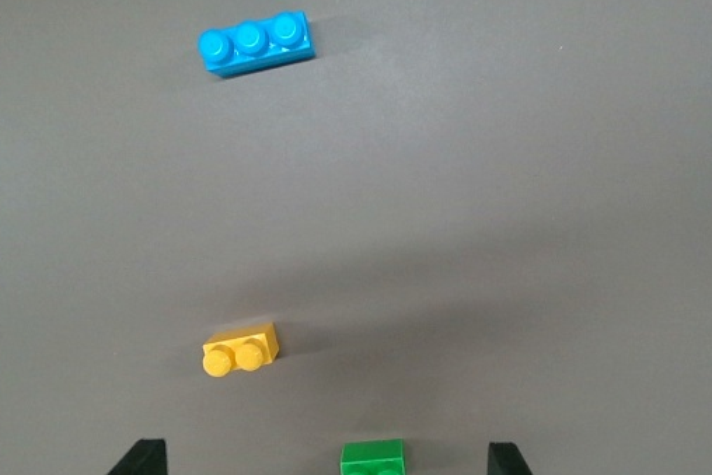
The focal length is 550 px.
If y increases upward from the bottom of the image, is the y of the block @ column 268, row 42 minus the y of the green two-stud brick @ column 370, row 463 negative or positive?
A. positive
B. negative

A

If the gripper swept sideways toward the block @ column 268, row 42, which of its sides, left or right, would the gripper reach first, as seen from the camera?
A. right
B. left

A

